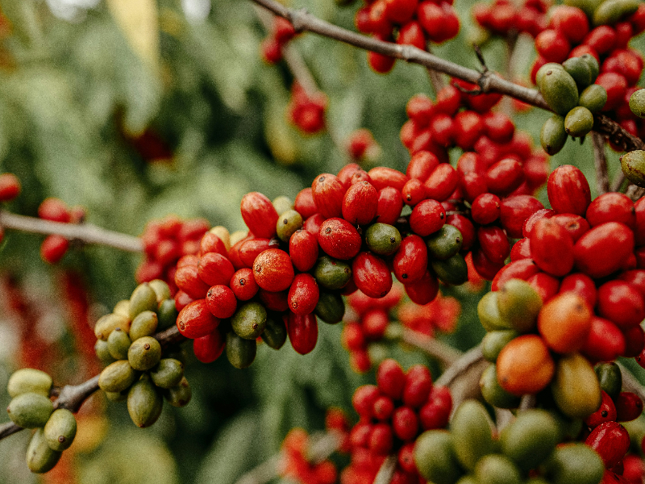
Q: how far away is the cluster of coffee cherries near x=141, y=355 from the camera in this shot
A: 14.7 cm
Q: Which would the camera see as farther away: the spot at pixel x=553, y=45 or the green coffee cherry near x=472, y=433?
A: The spot at pixel x=553, y=45
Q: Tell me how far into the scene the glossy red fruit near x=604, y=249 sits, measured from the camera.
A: 12.0 cm
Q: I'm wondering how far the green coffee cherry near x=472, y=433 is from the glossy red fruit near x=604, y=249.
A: 5.1 cm
